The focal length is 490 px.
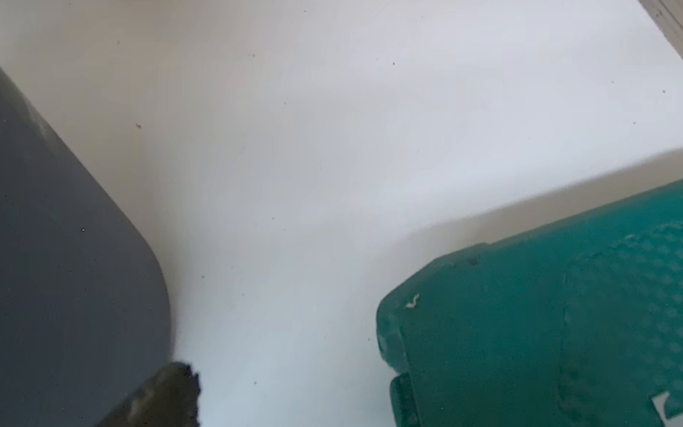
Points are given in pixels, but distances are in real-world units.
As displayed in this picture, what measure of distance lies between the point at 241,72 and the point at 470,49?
15.5 centimetres

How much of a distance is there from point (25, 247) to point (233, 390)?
10.3 cm

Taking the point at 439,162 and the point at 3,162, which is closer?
the point at 3,162

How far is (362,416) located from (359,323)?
3.5 centimetres

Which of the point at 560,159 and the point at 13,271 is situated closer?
the point at 13,271

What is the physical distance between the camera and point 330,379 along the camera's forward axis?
0.229 meters

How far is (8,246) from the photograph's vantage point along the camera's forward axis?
0.162 meters

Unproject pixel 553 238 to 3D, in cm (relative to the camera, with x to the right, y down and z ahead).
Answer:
(8.1, 0.9, 17.8)

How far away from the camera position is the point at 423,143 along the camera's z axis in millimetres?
277

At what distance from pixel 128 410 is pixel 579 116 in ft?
0.842

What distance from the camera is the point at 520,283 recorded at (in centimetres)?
17.3

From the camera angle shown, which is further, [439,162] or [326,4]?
[326,4]

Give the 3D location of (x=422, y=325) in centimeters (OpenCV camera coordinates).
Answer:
(2.9, 3.5, 17.4)

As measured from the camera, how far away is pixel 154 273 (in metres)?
0.253

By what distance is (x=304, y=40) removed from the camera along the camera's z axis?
34.4cm

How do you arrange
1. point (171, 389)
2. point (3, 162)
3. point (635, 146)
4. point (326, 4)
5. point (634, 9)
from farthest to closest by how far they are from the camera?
point (326, 4)
point (634, 9)
point (635, 146)
point (3, 162)
point (171, 389)

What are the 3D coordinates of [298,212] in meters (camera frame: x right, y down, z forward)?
(-0.020, -0.002, 0.272)

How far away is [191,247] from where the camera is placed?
27.7 cm

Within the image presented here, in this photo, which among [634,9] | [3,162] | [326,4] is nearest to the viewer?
[3,162]

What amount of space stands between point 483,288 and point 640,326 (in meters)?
0.054

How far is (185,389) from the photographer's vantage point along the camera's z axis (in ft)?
0.349

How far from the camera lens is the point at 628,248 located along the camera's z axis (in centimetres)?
17.1

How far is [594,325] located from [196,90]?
276 mm
